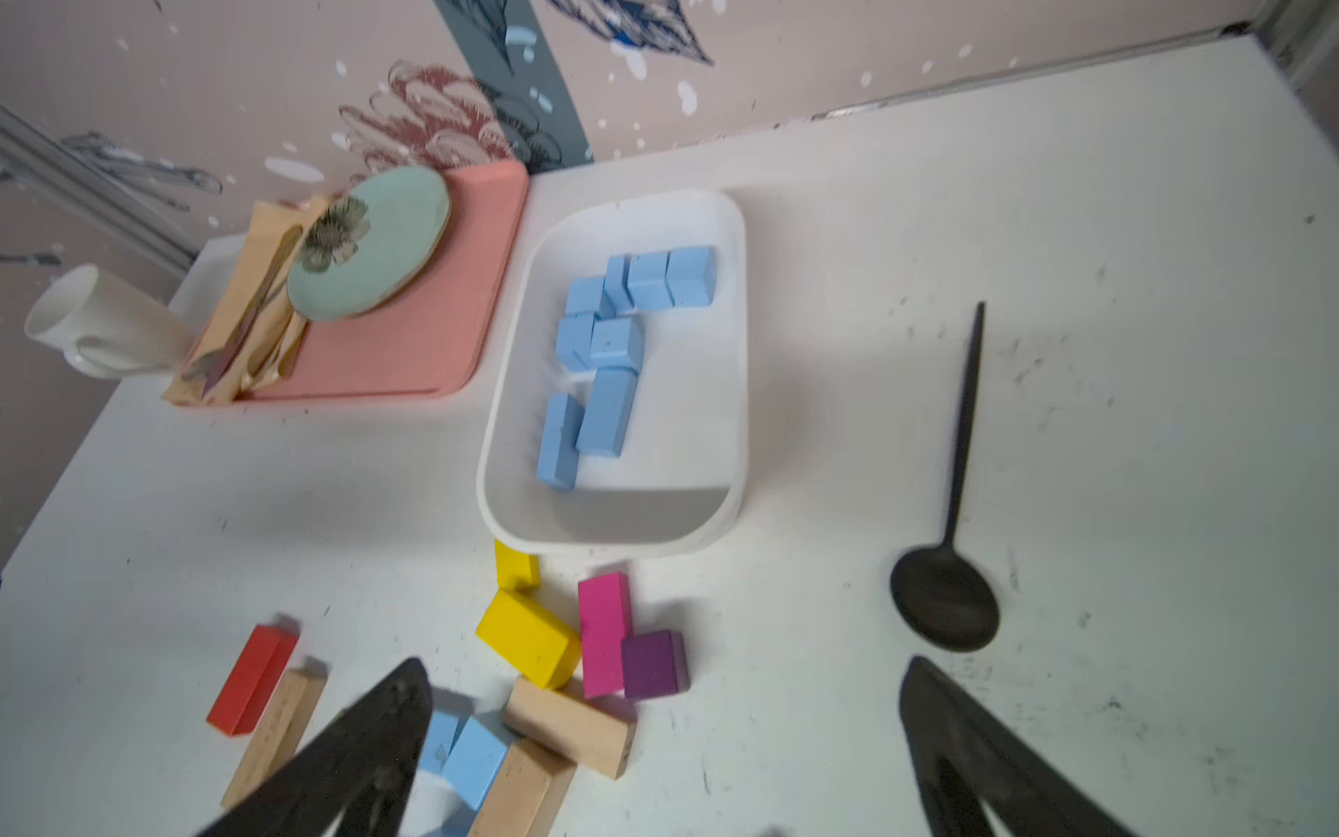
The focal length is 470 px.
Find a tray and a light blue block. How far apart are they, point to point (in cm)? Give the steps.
Tray: at (406, 350), depth ≈ 44.3 cm
Light blue block: at (616, 381), depth ≈ 34.6 cm
Gap across the image ≈ 21.0 cm
Depth gap = 44.3 - 34.6 = 9.7 cm
Straight-line distance = sqrt(gap across the image^2 + depth gap^2) = sqrt(21.0^2 + 9.7^2) = 23.1 cm
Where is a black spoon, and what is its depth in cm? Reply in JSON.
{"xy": [946, 602], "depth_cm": 23.7}
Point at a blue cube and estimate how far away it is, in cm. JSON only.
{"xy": [690, 274], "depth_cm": 35.0}
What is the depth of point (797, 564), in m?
0.278
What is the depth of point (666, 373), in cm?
35.6
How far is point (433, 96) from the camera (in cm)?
47.9
